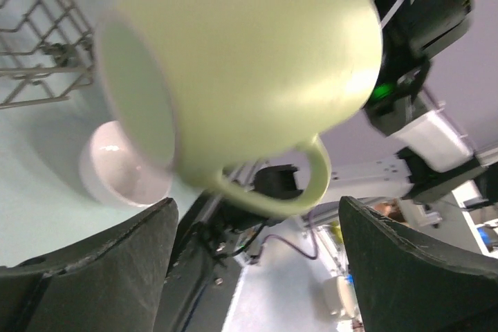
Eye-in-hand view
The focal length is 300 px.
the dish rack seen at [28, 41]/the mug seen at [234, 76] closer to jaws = the mug
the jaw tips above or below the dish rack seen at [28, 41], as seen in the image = below
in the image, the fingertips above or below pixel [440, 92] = below
